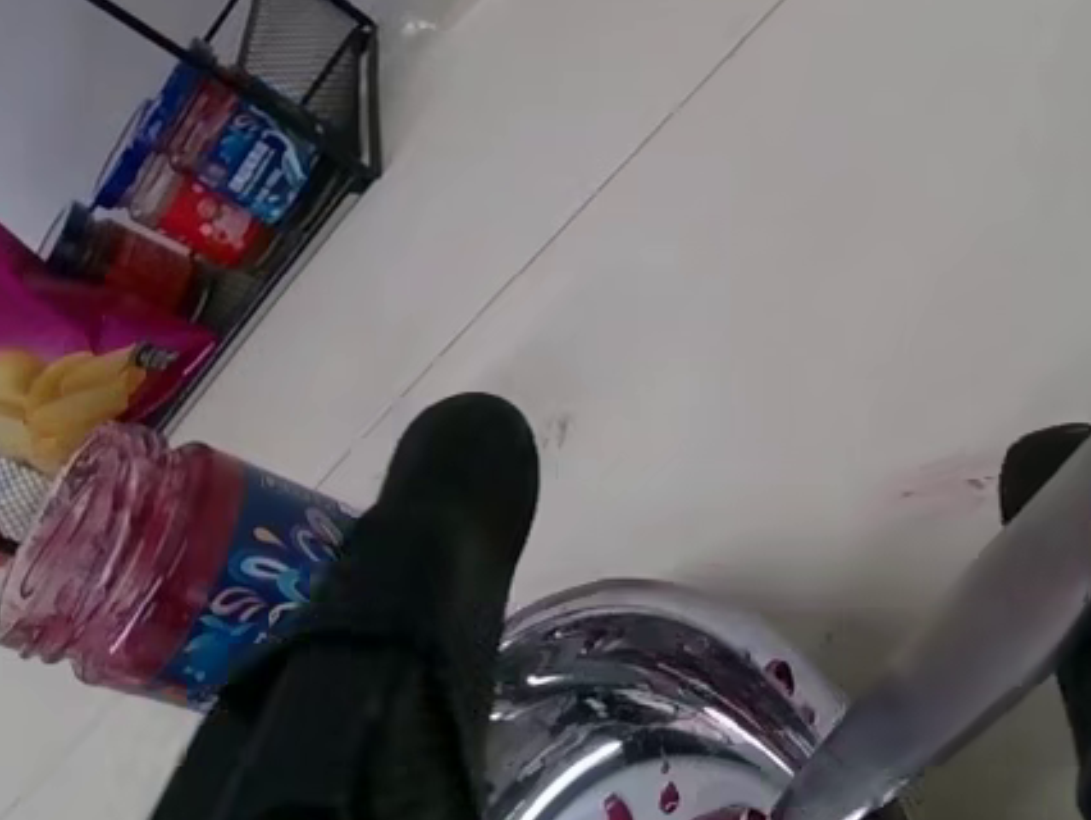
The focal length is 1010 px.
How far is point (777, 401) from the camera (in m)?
0.191
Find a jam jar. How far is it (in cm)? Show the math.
Location: (162, 562)
Endpoints: (117, 689), (219, 451)
Apparent size = √((219 - 117)² + (689 - 451)²) = 259 px
Physical size ≈ 5.6 cm
Depth = focal length × physical size / apparent size = 1010 × 5.6 / 259 = 21.8 cm
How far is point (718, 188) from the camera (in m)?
0.247
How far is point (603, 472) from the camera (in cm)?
22.4
